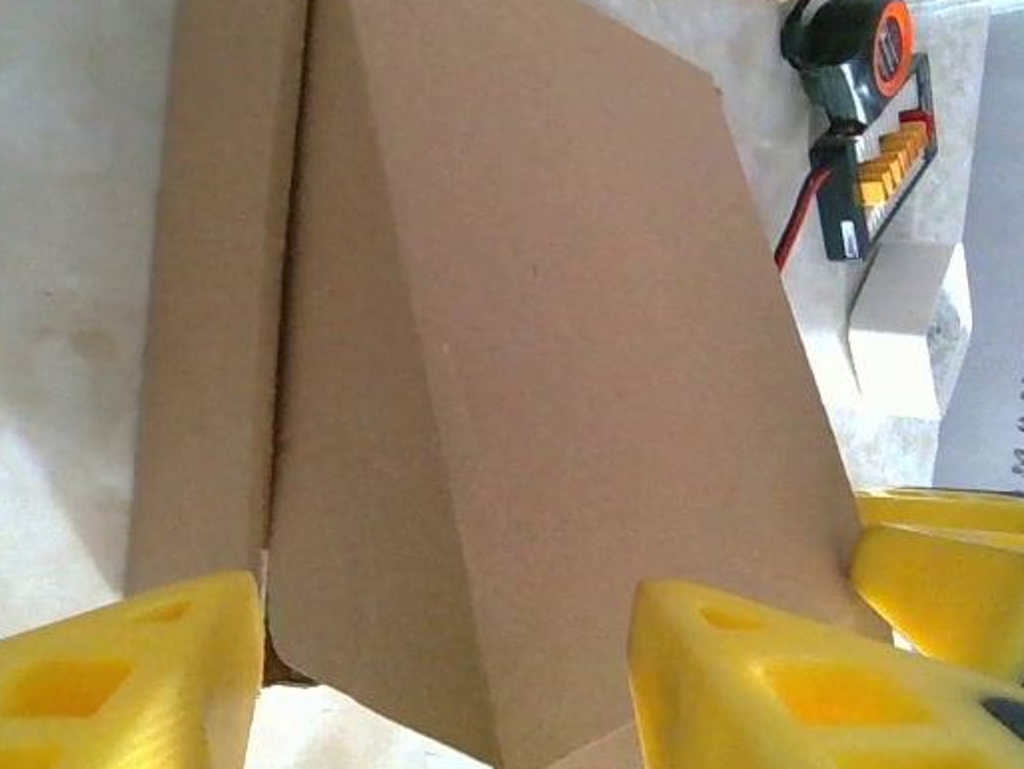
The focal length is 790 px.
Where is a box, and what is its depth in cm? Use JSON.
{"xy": [474, 302], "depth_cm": 13.3}
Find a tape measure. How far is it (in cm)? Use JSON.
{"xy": [853, 52], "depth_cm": 36.3}
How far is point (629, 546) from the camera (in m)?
0.139
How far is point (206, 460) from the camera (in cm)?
15.4
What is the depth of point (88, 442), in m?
0.169
